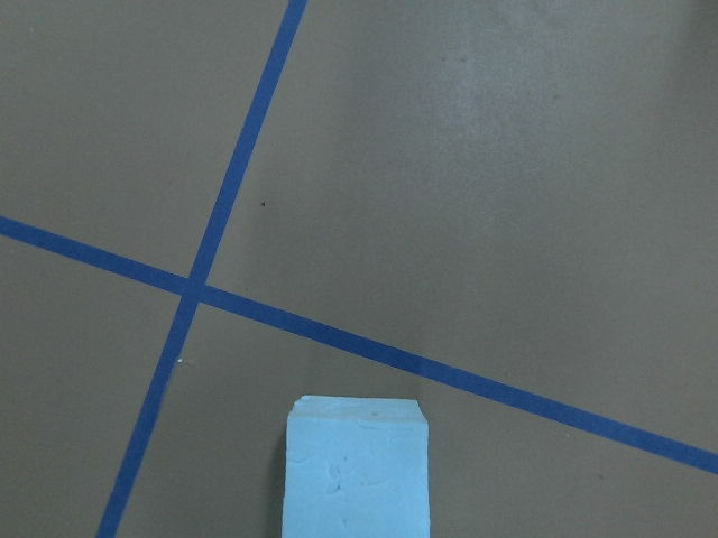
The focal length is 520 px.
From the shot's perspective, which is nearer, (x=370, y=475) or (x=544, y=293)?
(x=370, y=475)

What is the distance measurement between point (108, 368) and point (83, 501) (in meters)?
0.072

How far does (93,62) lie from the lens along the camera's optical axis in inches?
11.58

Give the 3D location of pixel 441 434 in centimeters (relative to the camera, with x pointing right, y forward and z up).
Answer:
(4.3, 27.3, -8.8)

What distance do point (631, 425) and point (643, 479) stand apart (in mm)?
28

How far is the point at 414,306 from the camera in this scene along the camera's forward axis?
0.279 meters

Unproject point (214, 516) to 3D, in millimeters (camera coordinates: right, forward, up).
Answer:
(-76, 273, -132)

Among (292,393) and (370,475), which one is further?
(292,393)

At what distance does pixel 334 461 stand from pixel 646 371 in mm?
174

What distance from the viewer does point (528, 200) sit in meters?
0.281

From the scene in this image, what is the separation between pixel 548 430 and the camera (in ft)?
0.892

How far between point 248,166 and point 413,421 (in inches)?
6.40

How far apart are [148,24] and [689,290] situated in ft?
1.093

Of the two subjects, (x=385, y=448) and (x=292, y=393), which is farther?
(x=292, y=393)

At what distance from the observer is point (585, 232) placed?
0.279 meters

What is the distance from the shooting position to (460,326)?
27.7 centimetres

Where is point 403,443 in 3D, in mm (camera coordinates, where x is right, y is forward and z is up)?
(18, 215, -73)

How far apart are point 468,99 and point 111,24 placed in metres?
0.208

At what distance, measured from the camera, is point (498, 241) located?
11.01 inches

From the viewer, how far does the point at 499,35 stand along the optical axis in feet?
0.944

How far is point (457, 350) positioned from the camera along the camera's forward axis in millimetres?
276
